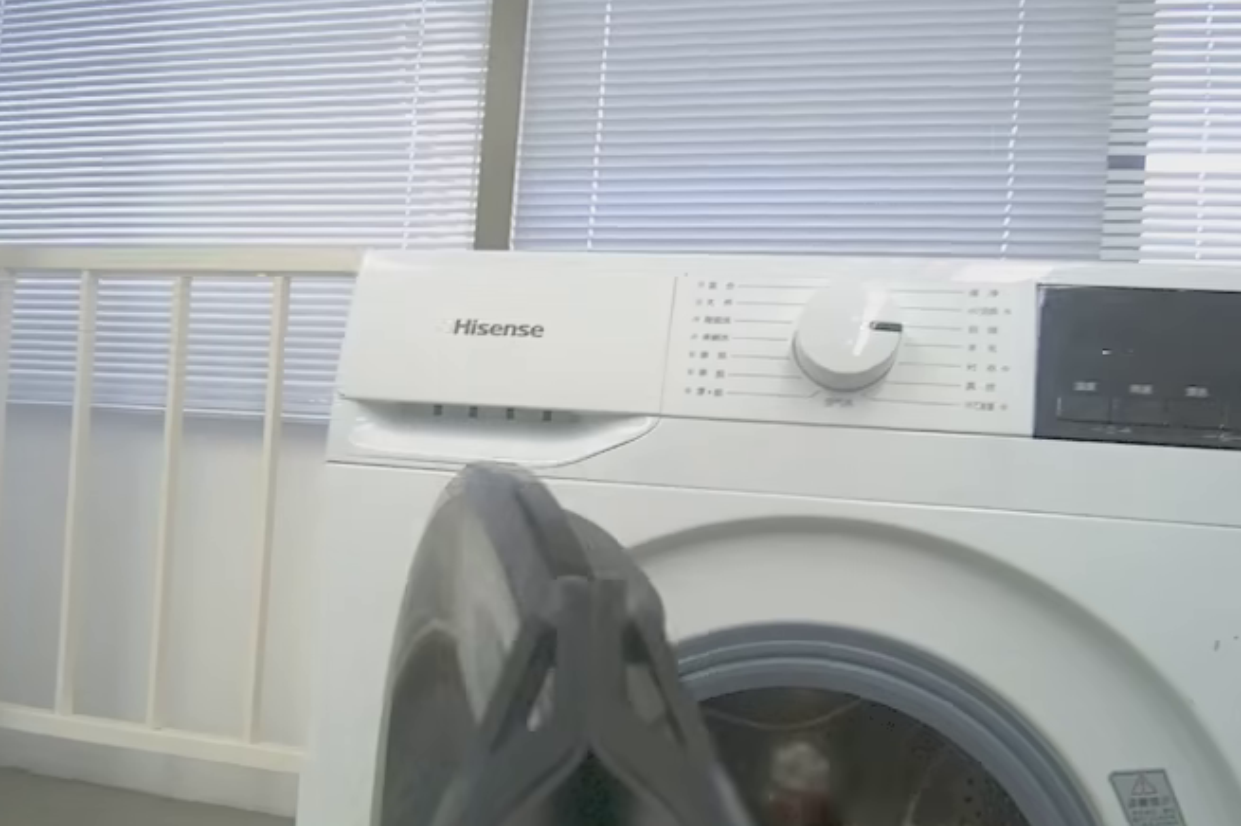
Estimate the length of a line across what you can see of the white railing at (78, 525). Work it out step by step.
True size ≈ 72.0 cm
Edges: (74, 739), (84, 251)
Apparent size = √((84 - 74)² + (739 - 251)²) = 488 px
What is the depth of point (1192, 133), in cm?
111.5
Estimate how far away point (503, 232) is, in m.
1.316
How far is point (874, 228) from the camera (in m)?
1.206
